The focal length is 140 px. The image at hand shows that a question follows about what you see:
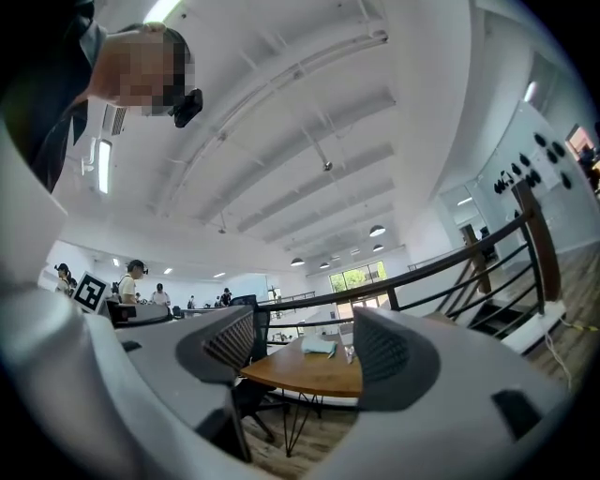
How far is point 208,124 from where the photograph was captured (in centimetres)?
158.9

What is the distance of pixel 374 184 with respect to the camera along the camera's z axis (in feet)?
13.78

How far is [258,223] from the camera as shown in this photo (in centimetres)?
492.4

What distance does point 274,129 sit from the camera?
2.22 metres

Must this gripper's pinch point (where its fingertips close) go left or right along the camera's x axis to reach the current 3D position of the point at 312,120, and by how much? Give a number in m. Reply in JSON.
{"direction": "right", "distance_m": 0.256}

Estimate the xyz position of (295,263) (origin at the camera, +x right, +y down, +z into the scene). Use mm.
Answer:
(-137, 1078, 5434)

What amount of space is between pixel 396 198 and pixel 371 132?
3.13 meters

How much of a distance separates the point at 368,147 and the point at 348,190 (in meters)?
1.57

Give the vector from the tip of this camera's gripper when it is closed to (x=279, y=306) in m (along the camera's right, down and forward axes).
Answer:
(-0.185, 0.636, 1.193)

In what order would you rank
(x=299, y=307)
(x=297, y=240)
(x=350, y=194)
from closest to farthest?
(x=299, y=307), (x=350, y=194), (x=297, y=240)

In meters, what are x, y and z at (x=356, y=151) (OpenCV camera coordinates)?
(1.433, -2.123, 3.063)

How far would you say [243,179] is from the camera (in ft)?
10.34

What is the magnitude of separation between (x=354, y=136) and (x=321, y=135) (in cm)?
90.7

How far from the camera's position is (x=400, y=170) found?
3.37m

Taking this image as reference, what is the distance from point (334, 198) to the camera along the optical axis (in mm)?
4636

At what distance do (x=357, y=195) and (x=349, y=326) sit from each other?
472.1cm

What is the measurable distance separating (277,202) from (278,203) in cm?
8.5

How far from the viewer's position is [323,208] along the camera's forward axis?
510.4 centimetres

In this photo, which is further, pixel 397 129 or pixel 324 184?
pixel 324 184

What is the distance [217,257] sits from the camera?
14.893ft

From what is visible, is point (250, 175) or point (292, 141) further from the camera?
point (250, 175)

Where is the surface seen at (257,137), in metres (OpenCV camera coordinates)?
(-0.787, -1.864, 2.272)

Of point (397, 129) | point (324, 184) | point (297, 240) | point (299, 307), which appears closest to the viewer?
point (299, 307)

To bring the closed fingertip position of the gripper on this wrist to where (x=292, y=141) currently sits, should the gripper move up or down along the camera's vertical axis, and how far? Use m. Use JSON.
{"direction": "up", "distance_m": 1.981}

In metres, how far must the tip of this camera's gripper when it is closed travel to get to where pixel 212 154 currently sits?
2.94

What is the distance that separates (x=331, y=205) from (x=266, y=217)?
2.35 m

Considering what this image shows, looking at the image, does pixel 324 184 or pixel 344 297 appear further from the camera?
pixel 324 184
